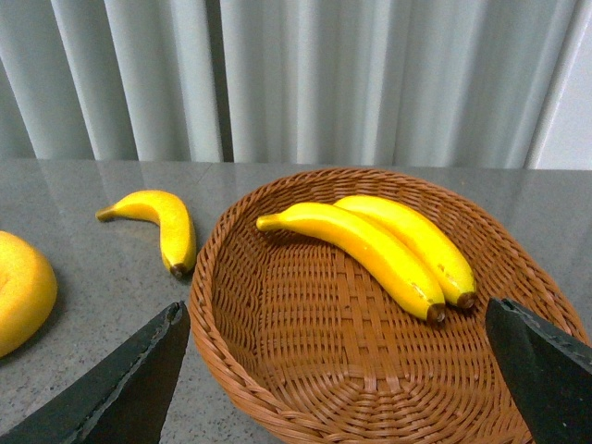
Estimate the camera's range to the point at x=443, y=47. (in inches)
Depth: 22.5 inches.

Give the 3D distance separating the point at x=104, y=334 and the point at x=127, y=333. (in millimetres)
Somewhere around 18 millimetres.

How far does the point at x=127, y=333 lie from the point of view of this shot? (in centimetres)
Around 30.1 centimetres.

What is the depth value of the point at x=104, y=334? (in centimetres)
It's about 30.0 centimetres away.

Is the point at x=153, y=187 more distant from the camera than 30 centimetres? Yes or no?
yes

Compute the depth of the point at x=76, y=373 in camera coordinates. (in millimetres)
Approximately 267 millimetres.

